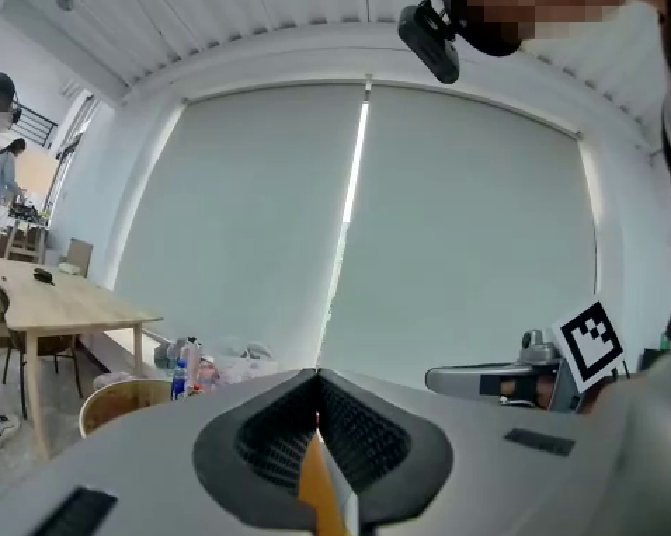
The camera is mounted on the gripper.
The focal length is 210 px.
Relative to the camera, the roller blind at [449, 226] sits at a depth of 1.056 metres.
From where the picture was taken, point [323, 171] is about 1.181 metres away.
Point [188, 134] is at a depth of 1.366 metres.
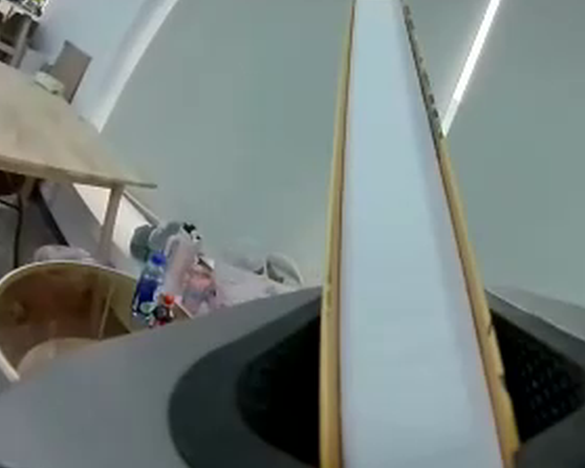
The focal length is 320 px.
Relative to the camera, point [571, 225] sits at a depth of 0.709 metres.
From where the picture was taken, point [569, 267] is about 0.724 metres away.
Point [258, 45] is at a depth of 1.297 metres.
